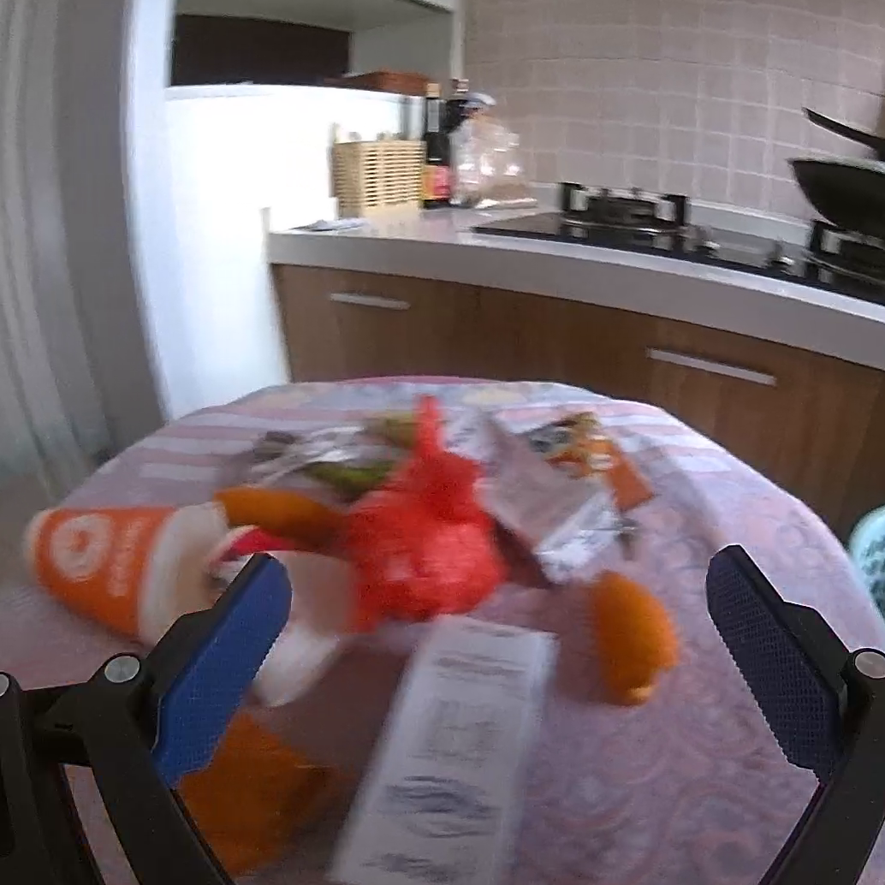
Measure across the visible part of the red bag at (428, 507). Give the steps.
Real span ≈ 6.2 cm
Endpoints: (346, 522), (476, 499)
Span in pixels = √((476 − 346)² + (522 − 499)²) = 132 px
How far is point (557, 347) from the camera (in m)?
0.63
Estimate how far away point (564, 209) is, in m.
0.86
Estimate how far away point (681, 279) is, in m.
0.52
